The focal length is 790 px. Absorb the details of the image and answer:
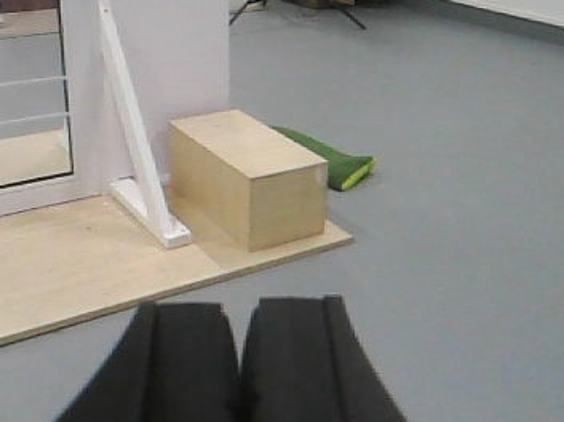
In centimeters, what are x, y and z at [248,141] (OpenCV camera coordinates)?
(-8.7, -18.5, 210.1)

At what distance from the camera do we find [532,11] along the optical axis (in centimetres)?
409.8

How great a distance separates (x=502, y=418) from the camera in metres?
1.476

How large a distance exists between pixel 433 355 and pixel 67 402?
71.9 centimetres

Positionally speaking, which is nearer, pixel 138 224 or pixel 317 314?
pixel 317 314

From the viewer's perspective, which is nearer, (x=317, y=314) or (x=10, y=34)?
(x=317, y=314)

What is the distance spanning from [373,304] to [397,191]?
0.650 m

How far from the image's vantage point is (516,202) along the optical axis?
91.34 inches

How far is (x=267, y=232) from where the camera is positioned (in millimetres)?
1961

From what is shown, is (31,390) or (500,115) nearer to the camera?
(31,390)

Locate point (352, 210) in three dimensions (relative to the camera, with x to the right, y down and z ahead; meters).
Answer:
(0.198, -0.003, 2.237)

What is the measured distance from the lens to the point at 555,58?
3.788 metres

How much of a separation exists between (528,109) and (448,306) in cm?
153.3

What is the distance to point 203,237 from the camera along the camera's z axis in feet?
6.647

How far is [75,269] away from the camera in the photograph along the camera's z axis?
186.2 centimetres

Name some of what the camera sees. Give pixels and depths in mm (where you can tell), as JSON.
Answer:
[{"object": "plywood box", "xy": [246, 176], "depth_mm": 1893}, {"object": "green bag", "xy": [328, 157]}, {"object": "slanted brace", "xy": [133, 127], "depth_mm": 1998}]

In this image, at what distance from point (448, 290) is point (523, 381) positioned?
1.099 ft

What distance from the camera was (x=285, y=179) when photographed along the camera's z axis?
6.348 ft
